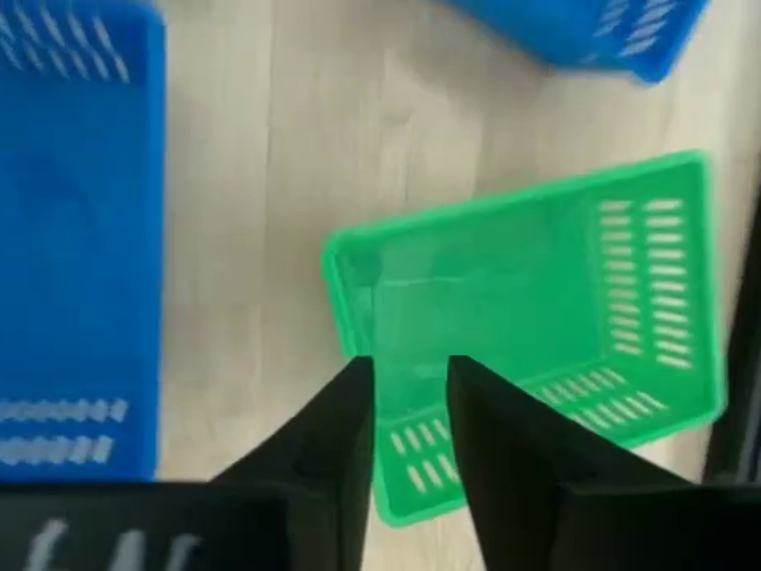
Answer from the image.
Is the green basket at (546, 279) on the gripper's right or left side?

right

Is the blue basket at (7, 88) on the gripper's right or left side?

left

please estimate depth for the blue basket at (7, 88)
(Unit: centimeters)

roughly 18.0 centimeters

Distance the end effector must still advance to draw even with the green basket at (546, 279)? (Unit: centimeters)

roughly 12.9 centimeters

